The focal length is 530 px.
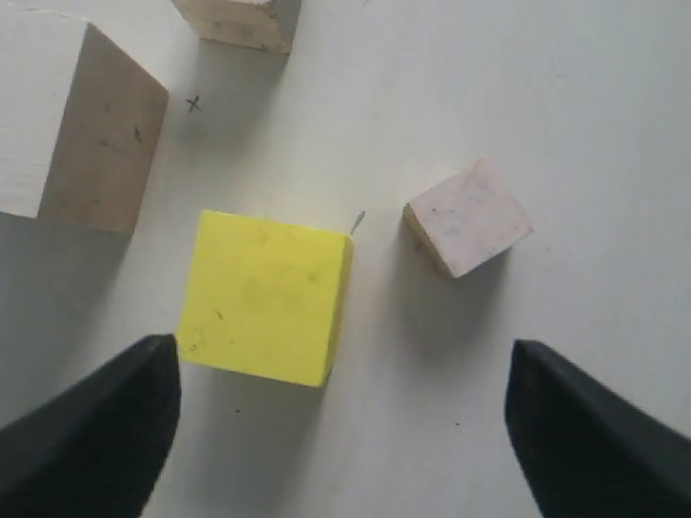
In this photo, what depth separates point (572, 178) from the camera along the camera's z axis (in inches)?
10.38

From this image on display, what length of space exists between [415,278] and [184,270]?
0.12m

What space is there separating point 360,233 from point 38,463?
0.21 metres

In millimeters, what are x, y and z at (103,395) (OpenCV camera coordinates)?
(-39, 26, 88)

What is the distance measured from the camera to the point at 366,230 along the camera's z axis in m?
0.27

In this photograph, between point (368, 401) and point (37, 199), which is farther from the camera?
point (368, 401)

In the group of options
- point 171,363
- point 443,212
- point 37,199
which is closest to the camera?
point 171,363

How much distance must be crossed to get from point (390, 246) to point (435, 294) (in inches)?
1.27

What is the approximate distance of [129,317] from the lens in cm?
27.1

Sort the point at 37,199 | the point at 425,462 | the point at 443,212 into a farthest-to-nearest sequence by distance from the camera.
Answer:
the point at 425,462 → the point at 443,212 → the point at 37,199

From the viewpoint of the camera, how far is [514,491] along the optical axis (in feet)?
0.83

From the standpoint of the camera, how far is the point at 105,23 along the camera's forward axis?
288mm

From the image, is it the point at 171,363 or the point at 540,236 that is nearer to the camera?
the point at 171,363

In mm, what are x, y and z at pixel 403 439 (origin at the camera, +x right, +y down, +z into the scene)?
(29, 99, 257)

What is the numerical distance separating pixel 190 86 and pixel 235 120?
30 millimetres

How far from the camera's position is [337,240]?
0.21 metres

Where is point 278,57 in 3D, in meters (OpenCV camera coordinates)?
(-0.034, -0.093, 0.280)

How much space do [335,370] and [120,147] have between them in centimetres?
14.6

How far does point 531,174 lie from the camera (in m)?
0.27

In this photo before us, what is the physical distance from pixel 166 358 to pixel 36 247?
209 mm

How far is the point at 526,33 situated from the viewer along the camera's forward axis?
0.27 metres

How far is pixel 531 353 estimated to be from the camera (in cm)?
10.8

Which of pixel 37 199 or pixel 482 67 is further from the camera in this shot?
pixel 482 67
